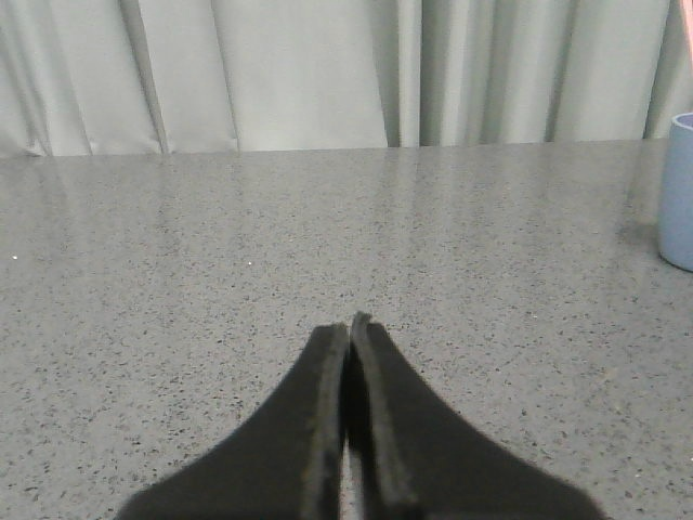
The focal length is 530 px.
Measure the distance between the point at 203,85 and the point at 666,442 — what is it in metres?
0.574

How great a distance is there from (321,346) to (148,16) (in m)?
0.591

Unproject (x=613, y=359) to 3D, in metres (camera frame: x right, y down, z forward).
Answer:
(0.150, 0.069, 0.302)

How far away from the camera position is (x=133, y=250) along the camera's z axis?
428mm

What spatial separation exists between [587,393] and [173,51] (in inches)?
21.66

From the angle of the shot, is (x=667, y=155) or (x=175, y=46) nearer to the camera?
(x=667, y=155)

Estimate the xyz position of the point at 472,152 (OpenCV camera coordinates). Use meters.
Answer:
(0.159, -0.106, 0.676)

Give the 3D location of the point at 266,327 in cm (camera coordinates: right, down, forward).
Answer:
(-5.0, 5.7, 33.1)

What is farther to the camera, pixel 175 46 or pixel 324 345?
pixel 175 46

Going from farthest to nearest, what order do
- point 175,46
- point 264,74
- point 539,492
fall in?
point 264,74
point 175,46
point 539,492

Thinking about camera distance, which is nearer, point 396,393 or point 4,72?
point 396,393

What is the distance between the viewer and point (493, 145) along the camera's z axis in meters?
0.700

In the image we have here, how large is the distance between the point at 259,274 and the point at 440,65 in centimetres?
43.2

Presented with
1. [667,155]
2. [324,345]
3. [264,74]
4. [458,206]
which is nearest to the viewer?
[324,345]

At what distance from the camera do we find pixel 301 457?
67 millimetres

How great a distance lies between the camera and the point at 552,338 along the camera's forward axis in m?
0.320

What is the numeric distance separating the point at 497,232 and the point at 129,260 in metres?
0.302

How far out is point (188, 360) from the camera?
0.303 m

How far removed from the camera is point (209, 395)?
0.277m

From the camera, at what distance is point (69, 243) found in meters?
0.444

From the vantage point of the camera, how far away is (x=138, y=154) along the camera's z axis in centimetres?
67.2

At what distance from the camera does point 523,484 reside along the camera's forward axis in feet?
0.204

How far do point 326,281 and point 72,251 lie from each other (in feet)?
0.695
